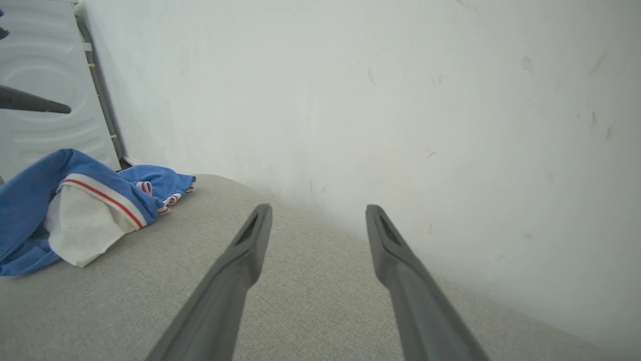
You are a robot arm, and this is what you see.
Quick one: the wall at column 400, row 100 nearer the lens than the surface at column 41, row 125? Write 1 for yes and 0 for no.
1
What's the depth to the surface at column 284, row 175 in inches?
23.9 inches.
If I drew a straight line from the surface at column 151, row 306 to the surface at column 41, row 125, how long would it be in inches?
56.8 inches.
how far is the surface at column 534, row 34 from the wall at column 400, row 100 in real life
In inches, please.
6.4 inches.
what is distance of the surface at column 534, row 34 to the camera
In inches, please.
9.9 inches.
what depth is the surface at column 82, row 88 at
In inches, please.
45.4 inches.
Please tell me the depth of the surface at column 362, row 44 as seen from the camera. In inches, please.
14.8 inches.
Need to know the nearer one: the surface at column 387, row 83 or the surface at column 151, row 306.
The surface at column 151, row 306.
